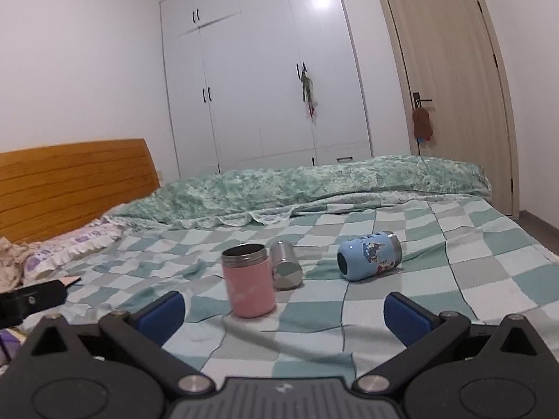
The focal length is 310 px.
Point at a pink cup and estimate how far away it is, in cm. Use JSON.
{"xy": [249, 280], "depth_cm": 47.7}
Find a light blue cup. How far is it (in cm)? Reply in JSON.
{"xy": [369, 256], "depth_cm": 55.1}
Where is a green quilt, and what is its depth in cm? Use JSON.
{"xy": [326, 185], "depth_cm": 118.7}
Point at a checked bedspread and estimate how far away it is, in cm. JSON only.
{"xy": [490, 275], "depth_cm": 43.7}
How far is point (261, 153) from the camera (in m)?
2.423
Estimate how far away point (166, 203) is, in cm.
147.2
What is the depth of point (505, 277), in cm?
41.0
